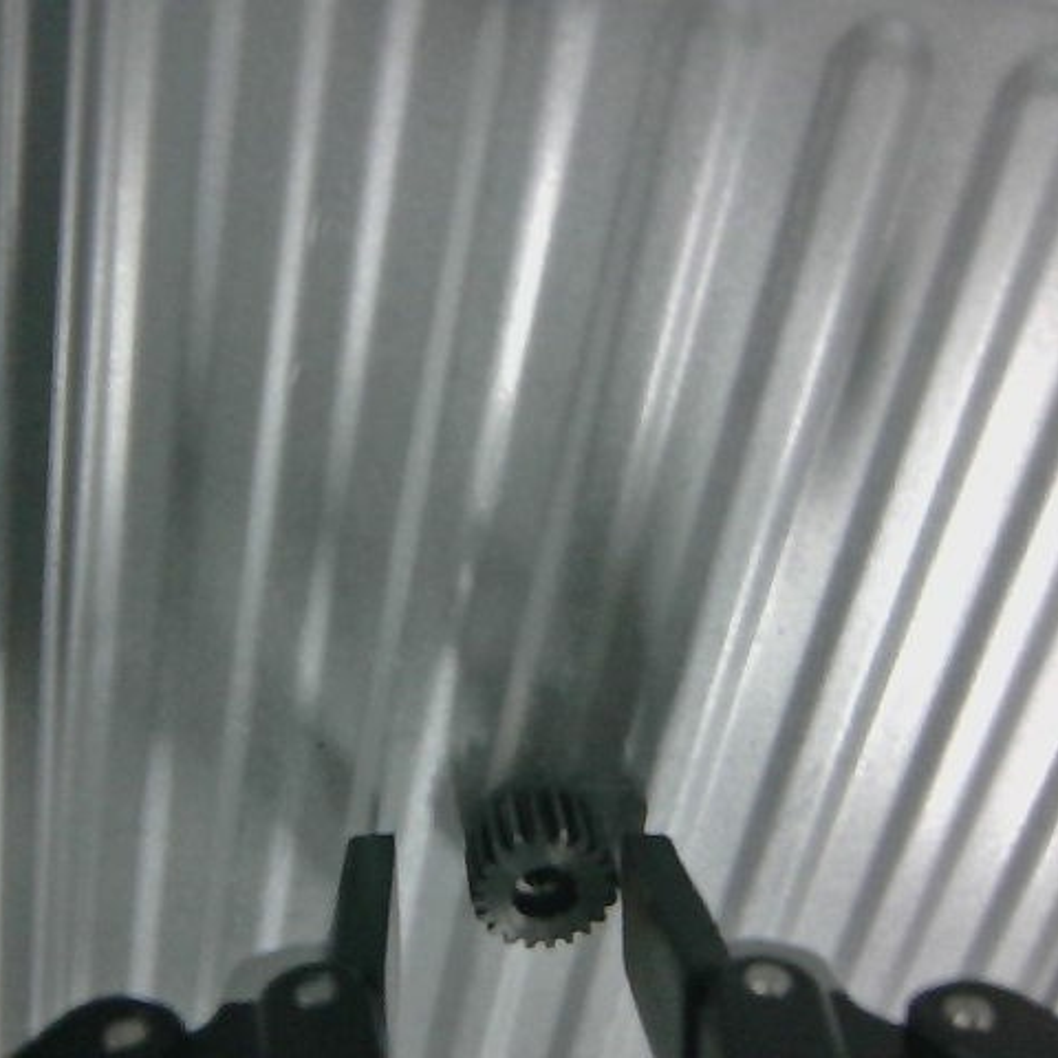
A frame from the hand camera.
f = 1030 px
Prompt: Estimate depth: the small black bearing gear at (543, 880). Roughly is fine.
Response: Estimated at 15 cm.

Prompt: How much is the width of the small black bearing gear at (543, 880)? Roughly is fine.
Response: Approximately 2 cm.

